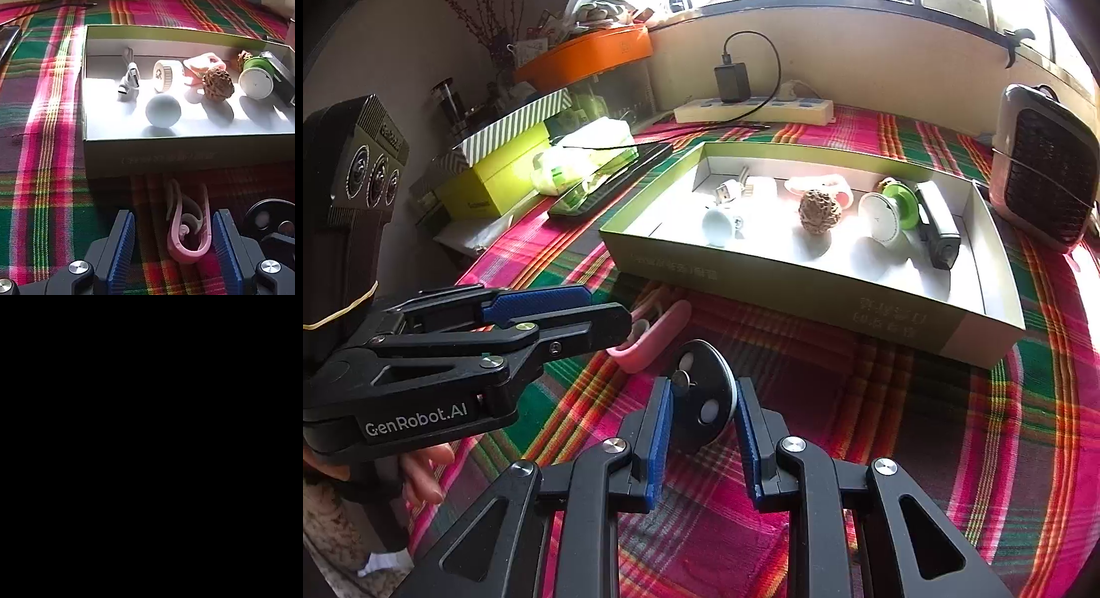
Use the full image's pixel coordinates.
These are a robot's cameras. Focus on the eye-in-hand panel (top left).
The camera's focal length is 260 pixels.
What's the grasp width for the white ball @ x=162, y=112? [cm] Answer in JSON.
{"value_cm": 2.6}
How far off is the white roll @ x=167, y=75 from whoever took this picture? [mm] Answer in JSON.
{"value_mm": 204}
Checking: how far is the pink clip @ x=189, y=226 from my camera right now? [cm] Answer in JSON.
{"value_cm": 15.1}
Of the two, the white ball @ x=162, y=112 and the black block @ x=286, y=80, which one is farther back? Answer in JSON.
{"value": "black block"}
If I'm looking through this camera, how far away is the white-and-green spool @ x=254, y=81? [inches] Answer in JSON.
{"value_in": 9.3}
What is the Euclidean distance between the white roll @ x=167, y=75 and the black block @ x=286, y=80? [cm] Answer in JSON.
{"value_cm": 12.8}
